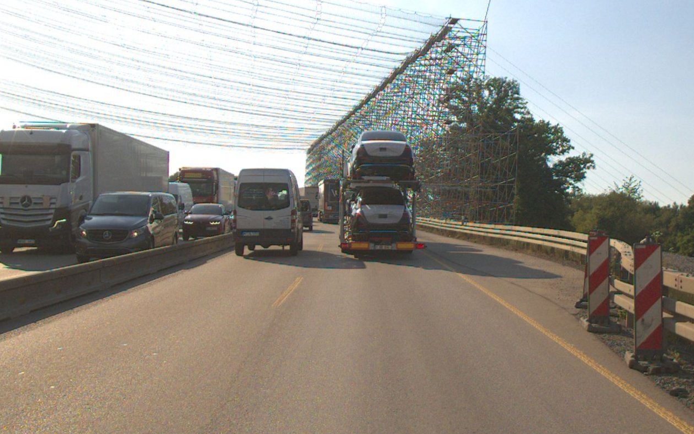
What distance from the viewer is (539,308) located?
1385 cm

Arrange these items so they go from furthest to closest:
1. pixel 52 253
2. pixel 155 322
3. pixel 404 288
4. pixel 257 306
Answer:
pixel 52 253, pixel 404 288, pixel 257 306, pixel 155 322

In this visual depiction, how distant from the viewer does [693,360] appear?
31.0ft

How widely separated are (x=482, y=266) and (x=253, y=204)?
7.53m

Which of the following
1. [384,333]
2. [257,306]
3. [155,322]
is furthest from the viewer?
[257,306]

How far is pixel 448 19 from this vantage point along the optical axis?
72.0m

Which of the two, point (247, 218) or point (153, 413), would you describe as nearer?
point (153, 413)

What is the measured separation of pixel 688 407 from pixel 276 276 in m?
13.5

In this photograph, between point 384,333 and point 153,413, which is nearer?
point 153,413

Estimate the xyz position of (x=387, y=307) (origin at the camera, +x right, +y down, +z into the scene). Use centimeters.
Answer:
(64, 134, 1381)

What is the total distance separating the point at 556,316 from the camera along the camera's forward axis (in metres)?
12.9

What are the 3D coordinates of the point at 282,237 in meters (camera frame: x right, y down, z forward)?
(-1.93, 0.60, 27.02)

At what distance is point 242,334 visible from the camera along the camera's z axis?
35.5 feet

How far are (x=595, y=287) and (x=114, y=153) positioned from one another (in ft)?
77.1

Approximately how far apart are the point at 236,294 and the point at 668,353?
26.3ft

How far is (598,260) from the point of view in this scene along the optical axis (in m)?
11.8

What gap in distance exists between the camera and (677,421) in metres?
6.44

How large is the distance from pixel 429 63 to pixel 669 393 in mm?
73404

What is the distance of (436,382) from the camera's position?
25.9 ft

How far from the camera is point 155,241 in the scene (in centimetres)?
2456

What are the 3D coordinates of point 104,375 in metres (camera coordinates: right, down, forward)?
(-2.21, 1.37, 8.30)

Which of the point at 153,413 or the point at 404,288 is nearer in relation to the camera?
the point at 153,413

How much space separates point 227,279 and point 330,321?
711cm
